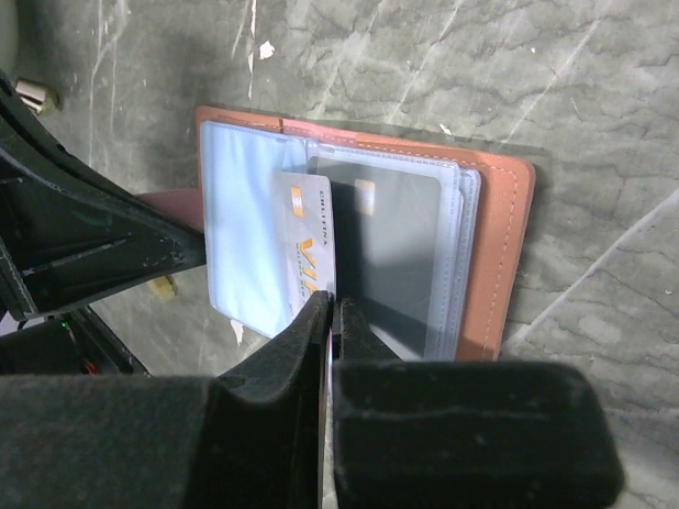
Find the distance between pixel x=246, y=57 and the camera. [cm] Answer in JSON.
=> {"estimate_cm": 17.8}
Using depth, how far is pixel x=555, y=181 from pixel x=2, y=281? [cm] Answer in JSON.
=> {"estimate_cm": 21.2}
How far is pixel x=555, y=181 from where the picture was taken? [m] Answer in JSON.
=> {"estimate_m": 0.111}
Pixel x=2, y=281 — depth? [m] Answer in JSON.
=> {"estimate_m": 0.182}
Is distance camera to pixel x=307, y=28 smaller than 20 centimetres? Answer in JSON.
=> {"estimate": true}
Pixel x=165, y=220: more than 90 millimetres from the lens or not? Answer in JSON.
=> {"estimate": true}
